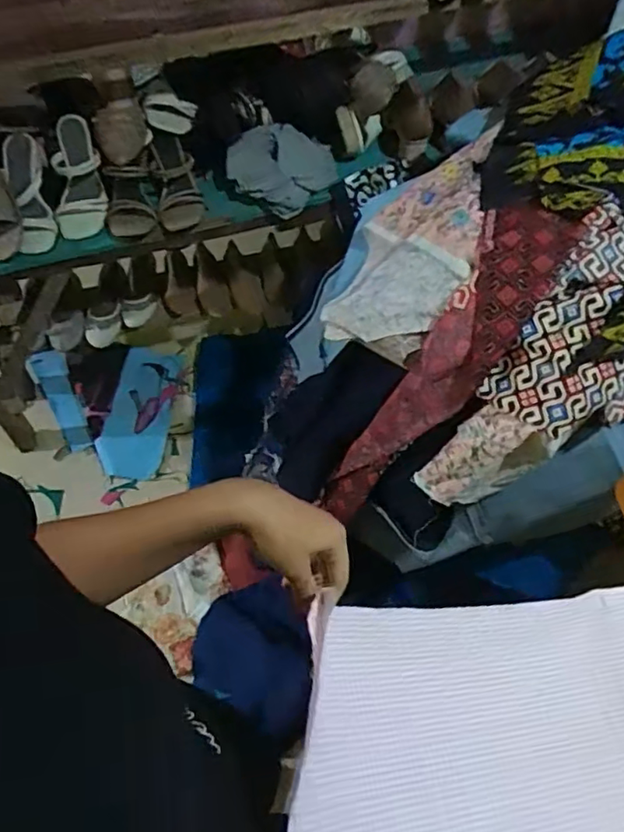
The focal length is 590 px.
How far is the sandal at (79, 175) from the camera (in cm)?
107.2
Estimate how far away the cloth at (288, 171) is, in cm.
110.1
